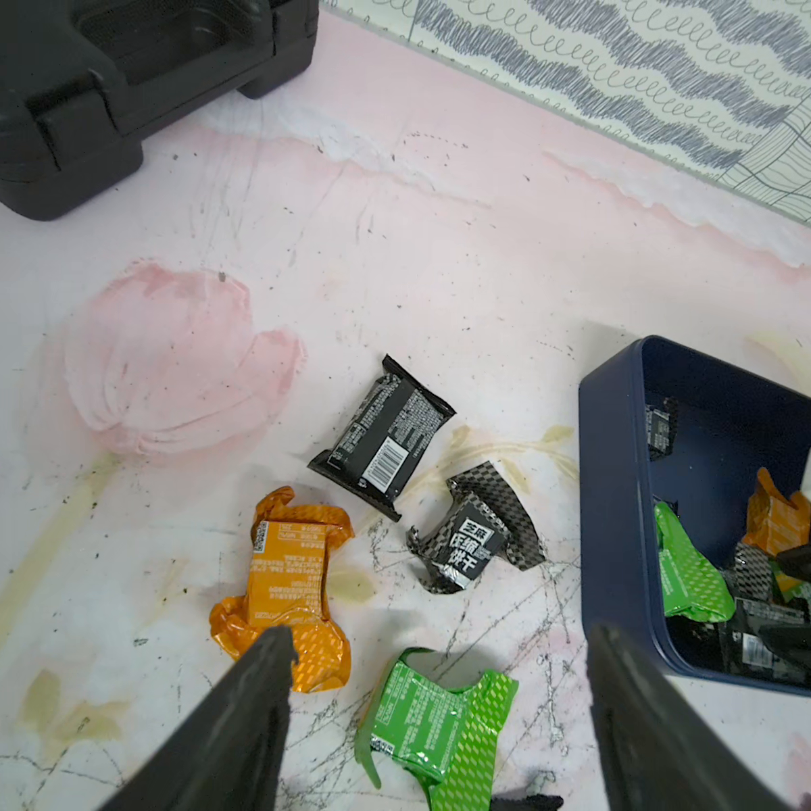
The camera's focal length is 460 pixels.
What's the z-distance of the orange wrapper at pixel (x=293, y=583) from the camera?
205 millimeters

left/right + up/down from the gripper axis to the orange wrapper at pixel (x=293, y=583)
Left by 66 millimeters and down by 75 millimeters

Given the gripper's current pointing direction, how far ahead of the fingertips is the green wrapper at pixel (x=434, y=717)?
59 millimeters

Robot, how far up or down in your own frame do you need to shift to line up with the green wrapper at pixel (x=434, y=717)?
Down by 125 millimeters

